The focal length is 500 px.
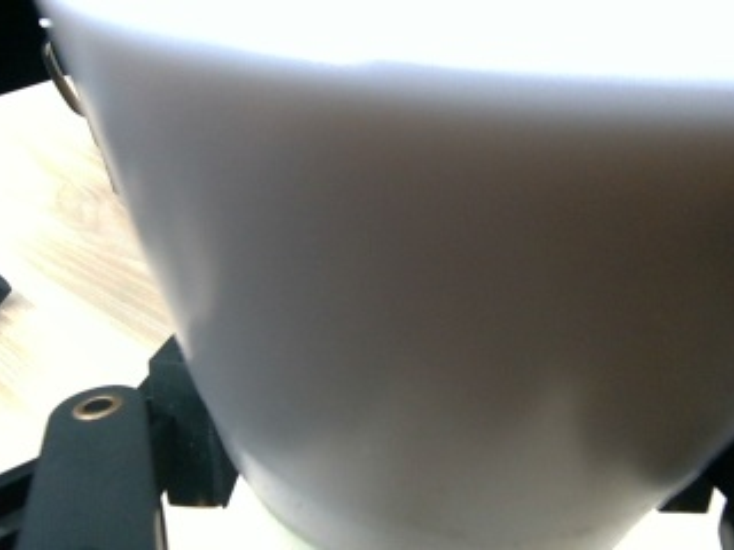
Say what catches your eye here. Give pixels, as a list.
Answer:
- smooth white plastic cup (487, 285)

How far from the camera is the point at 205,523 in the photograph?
8.50 inches

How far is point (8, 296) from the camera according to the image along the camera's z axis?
1.024ft

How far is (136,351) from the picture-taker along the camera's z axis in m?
0.286

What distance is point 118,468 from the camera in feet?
0.201

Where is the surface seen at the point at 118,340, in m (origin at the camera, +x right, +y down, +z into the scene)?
(-0.146, 0.038, 0.292)

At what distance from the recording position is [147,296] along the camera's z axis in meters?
0.318

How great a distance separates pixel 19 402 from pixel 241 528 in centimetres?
14.0

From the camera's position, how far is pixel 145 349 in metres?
0.288

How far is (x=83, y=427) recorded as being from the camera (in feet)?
0.222

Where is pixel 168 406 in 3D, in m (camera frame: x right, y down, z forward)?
(-0.031, 0.021, 0.079)

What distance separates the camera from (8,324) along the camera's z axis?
0.296m
